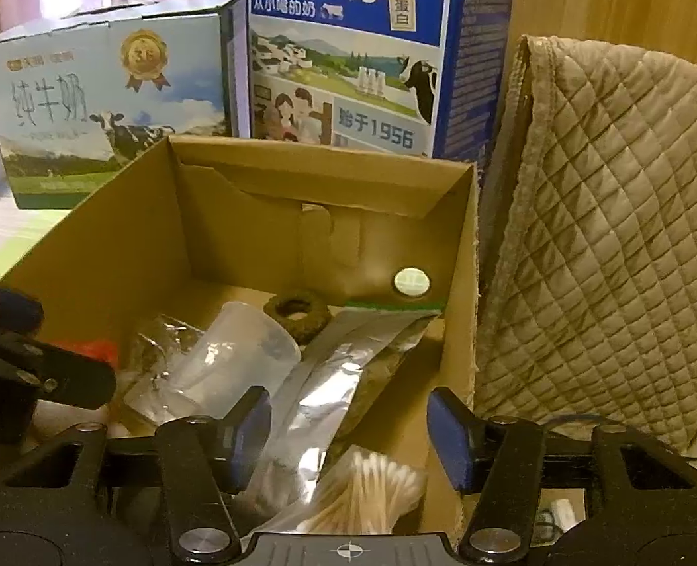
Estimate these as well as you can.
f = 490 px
The blue milk carton case seen at (350, 34) vs the surface at (646, 353), which is nearer the lens? Answer in a sentence.
=> Looking at the blue milk carton case seen at (350, 34) and the surface at (646, 353), the camera sits closer to the blue milk carton case seen at (350, 34).
What's the camera's distance to the quilted beige cover seen at (627, 233), in metres? Answer in a sentence.
=> The z-distance from the camera to the quilted beige cover seen at (627, 233) is 0.456m.
What's the front-to-back distance from the surface at (300, 150) to the surface at (92, 122), relative to the camera, in metres? Answer in a sentence.
=> From the camera, the surface at (92, 122) is more distant than the surface at (300, 150) by 0.115m.
Find the distance between the quilted beige cover seen at (627, 233) and the blue milk carton case seen at (350, 34). Answer in metres. Answer in a sentence.
=> The distance separating the quilted beige cover seen at (627, 233) and the blue milk carton case seen at (350, 34) is roughly 0.337m.
Report the point-to-point distance between the surface at (201, 127) and the surface at (646, 353). Answer in metres. Answer in a sentence.
=> Going straight from the surface at (201, 127) to the surface at (646, 353) covers 0.577m.
